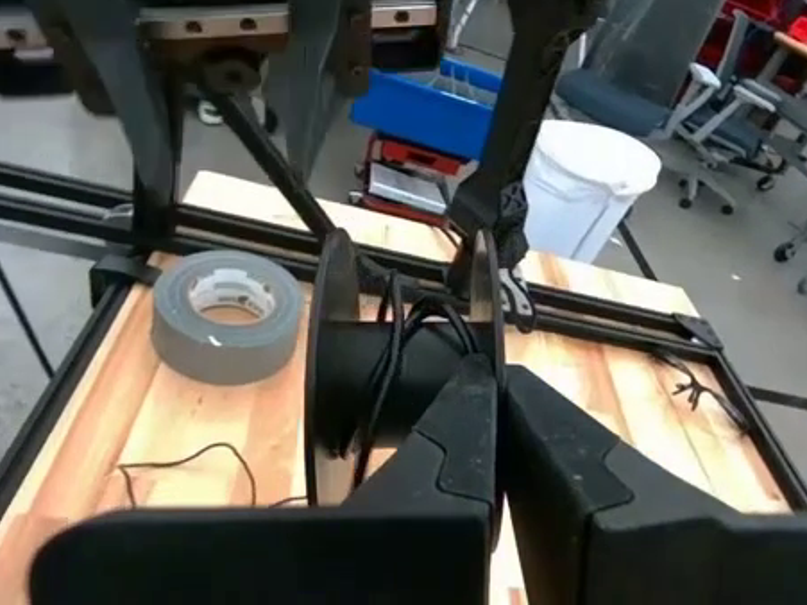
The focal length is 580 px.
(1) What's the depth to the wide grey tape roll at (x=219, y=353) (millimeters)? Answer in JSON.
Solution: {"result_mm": 495}
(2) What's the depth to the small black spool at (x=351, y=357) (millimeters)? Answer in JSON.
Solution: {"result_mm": 124}
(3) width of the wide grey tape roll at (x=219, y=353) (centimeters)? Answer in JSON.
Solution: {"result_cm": 12.2}
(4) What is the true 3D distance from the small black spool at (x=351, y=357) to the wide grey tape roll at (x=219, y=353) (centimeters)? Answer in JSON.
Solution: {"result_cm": 41.1}
